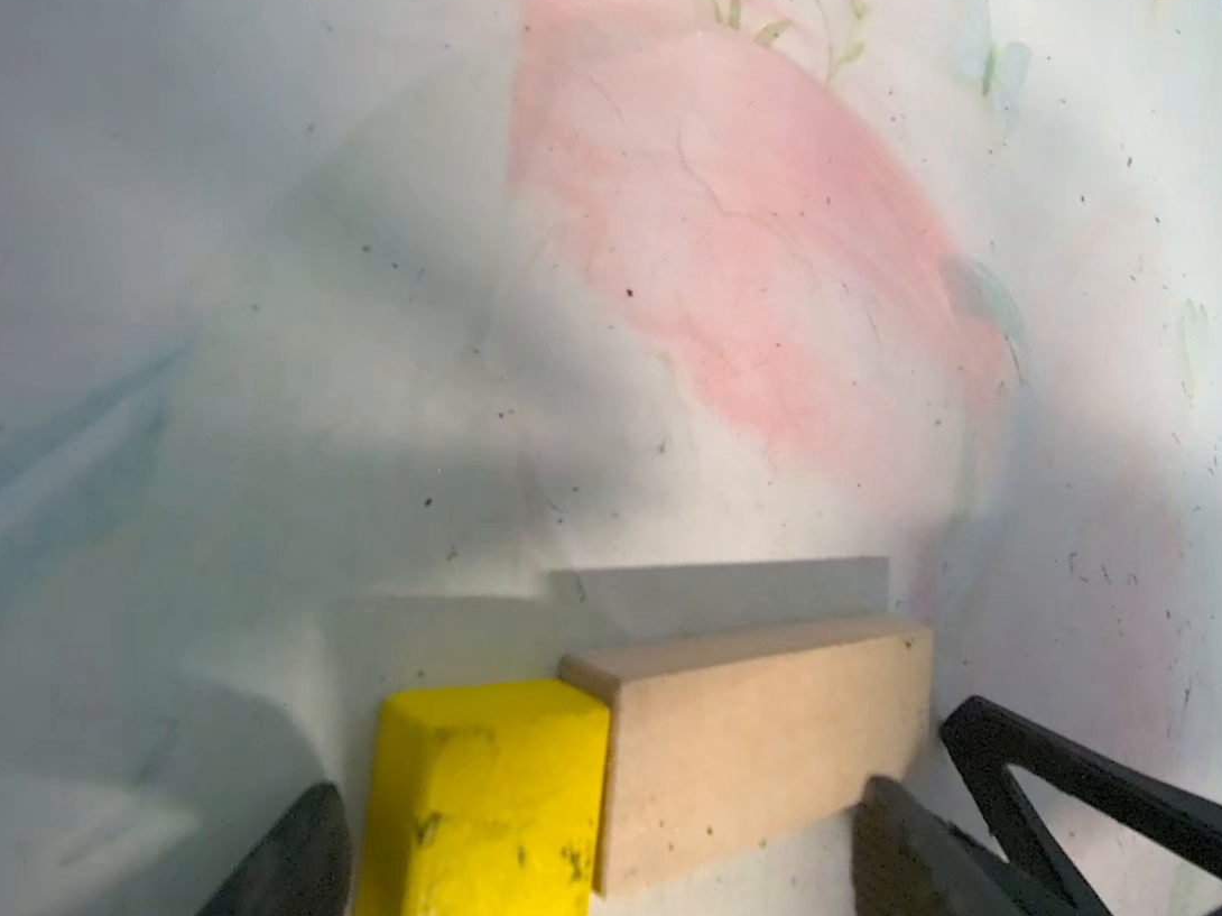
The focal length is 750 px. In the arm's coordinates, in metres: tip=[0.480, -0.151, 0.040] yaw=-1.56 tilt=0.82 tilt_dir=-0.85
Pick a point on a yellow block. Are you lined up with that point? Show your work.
Yellow block: pixel (481, 834)
Spot straight below the gripper: (551, 759)
Gap right in the image ≈ -0.011 m
Gap up in the image ≈ -0.006 m
Image right, in the arm's axes = (cos(yaw), sin(yaw)) = (cos(-1.56), sin(-1.56)) = (0.011, -1.000)
Image up, in the arm's axes = (-sin(yaw), cos(yaw)) = (1.000, 0.011)
Move = gap right * image right + gap up * image up = -0.011 * (0.011, -1.000) + (-0.006) * (1.000, 0.011) = (-0.006, 0.011) m
Target = tip + move = (0.480, -0.151) + (-0.006, 0.011) = (0.474, -0.140) m
Distance to move = sqrt((-0.006)^2 + 0.011^2) = 0.013 m
Lined up (within 0.02 m)? 0.013 < 0.02, so yes
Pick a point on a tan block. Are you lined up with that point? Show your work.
Tan block: pixel (761, 739)
Spot straight below the gripper: (551, 759)
Gap right in the image ≈ 0.043 m
Gap up in the image ≈ -0.008 m, ignoring height (the point only appears above the landing spot because of the viewpoint)
Image right, in the arm's axes = (cos(yaw), sin(yaw)) = (cos(-1.56), sin(-1.56)) = (0.011, -1.000)
Image up, in the arm's axes = (-sin(yaw), cos(yaw)) = (1.000, 0.011)
Move = gap right * image right + gap up * image up = 0.043 * (0.011, -1.000) + (-0.008) * (1.000, 0.011) = (-0.008, -0.043) m
Target = tip + move = (0.480, -0.151) + (-0.008, -0.043) = (0.472, -0.194) m
Distance to move = sqrt((-0.008)^2 + (-0.043)^2) = 0.044 m
Lined up (within 0.02 m)? 0.044 >= 0.02, so no
